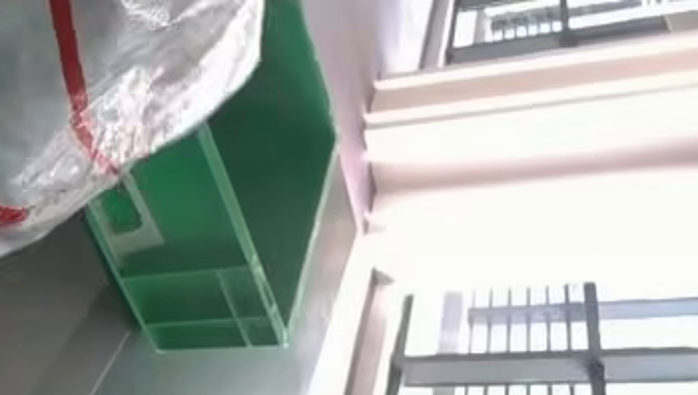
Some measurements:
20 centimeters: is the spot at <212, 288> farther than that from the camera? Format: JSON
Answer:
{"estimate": true}
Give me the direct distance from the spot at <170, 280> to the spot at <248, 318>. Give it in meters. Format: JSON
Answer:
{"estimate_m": 0.063}
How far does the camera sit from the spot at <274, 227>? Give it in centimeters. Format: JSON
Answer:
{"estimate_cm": 70.6}
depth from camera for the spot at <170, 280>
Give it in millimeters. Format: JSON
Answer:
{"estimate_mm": 585}
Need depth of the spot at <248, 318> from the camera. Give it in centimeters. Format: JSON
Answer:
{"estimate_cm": 60.6}
